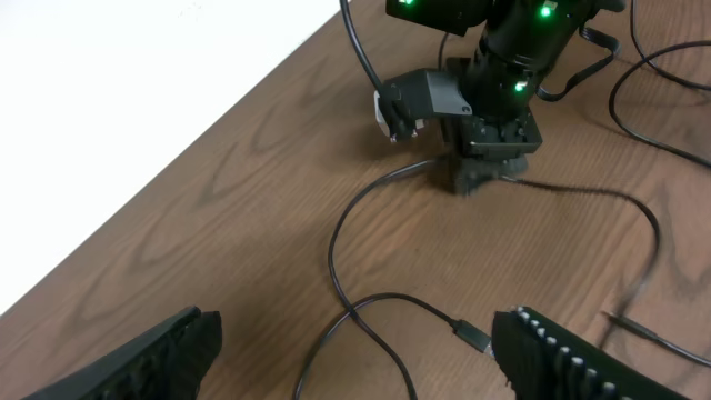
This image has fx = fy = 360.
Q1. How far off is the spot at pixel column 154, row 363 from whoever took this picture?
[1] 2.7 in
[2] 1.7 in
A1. [1]

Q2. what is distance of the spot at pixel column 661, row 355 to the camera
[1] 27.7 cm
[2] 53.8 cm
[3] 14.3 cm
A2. [1]

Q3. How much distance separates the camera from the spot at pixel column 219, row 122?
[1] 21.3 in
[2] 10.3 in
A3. [1]

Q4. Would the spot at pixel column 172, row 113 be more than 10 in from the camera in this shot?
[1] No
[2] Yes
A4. [2]

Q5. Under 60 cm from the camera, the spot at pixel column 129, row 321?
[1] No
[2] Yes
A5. [2]

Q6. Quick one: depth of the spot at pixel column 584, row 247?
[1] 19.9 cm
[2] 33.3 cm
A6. [2]

